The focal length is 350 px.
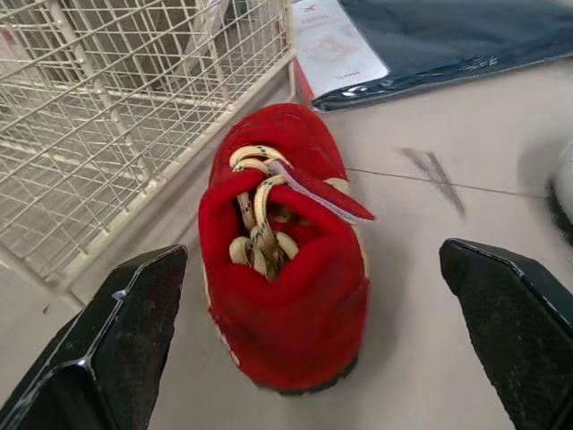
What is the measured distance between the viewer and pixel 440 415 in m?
0.118

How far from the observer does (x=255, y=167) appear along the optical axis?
0.128m

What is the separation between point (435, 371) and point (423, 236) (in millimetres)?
67

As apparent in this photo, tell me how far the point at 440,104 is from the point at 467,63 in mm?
39

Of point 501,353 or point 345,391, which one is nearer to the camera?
point 501,353

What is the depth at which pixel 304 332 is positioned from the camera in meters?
0.107

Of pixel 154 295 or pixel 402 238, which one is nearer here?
pixel 154 295

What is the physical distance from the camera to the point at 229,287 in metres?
0.106

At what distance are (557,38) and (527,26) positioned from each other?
2.4cm

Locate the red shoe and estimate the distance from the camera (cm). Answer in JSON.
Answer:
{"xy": [286, 305], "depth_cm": 9.9}

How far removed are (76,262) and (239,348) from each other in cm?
8.0

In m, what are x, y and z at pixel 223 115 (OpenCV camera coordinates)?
(-0.034, -0.057, 0.193)

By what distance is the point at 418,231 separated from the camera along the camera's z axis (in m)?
0.175

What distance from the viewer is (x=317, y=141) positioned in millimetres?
172

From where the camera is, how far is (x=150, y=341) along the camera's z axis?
7.4 centimetres

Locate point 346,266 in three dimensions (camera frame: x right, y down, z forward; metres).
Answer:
(0.020, 0.015, 0.110)

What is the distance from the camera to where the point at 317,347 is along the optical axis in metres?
0.113

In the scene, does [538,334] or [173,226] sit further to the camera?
[173,226]
